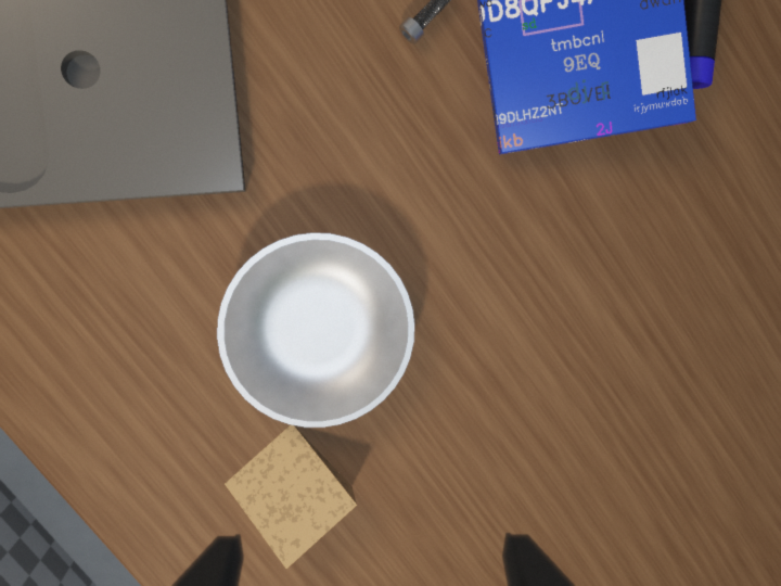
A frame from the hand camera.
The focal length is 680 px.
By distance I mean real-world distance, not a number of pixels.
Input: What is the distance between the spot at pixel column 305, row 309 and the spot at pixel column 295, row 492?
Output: Around 10 centimetres
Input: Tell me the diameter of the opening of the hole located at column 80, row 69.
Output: Around 2 centimetres
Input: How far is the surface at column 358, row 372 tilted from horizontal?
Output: Around 36°
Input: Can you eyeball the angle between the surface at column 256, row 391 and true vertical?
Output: Around 33°
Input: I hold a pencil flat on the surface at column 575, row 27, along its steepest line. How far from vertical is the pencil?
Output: Around 78°
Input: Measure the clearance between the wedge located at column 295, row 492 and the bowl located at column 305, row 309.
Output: Around 2 centimetres
